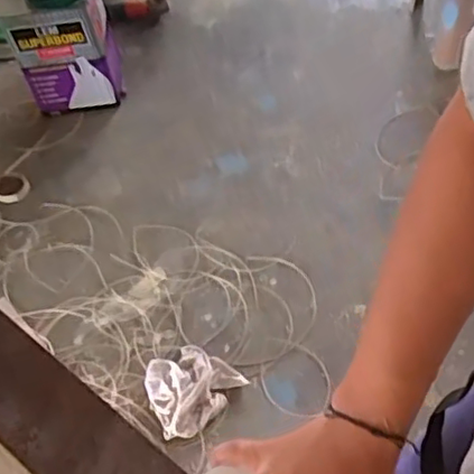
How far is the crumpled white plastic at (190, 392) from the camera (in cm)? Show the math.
Opposite edges: (164, 439), (234, 368)
Actual size ≈ 21.2 cm
Size in the image = √((234 - 164)² + (439 - 368)²) = 100 px
Focal length ≈ 670 px
Distance = focal length · actual size / size in the image = 670 · 21.2 / 100 = 142.0 cm
